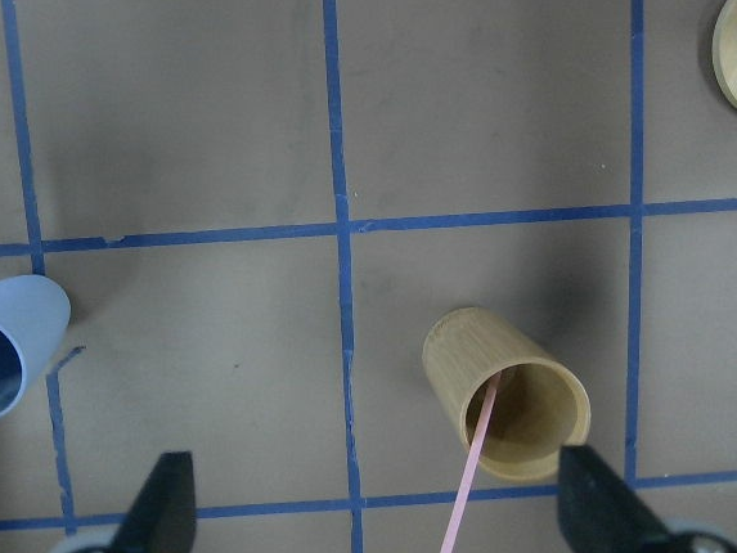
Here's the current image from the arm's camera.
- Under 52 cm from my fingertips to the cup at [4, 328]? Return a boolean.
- True
